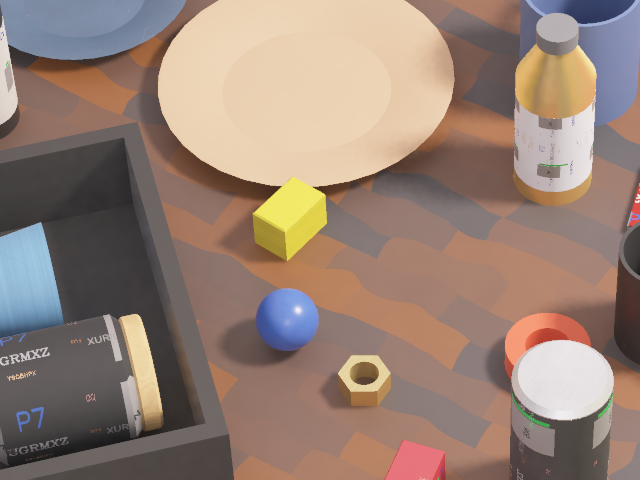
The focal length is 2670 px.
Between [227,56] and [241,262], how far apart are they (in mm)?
211

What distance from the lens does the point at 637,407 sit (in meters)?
1.858

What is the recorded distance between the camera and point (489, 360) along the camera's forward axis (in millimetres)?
1891

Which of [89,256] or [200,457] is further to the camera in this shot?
[89,256]

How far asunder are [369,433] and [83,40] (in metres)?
0.452

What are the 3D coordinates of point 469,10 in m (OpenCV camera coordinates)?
(0.119, -0.183, 2.131)

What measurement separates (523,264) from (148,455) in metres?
0.347

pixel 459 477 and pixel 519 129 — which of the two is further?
pixel 519 129

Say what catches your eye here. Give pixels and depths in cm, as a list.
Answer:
- jar (76, 388): 178.7 cm
- plate (305, 87): 207.5 cm

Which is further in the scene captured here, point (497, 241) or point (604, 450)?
point (497, 241)

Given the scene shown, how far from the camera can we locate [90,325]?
71.44 inches

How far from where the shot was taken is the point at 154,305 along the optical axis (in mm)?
1935

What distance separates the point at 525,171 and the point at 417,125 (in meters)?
0.102

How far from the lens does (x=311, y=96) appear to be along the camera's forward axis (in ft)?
6.786

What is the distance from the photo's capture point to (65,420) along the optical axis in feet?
5.874

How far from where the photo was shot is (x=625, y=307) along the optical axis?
185.4 centimetres

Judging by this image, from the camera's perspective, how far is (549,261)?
1.951 meters

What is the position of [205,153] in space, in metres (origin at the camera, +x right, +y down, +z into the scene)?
(-0.086, -0.065, 2.016)
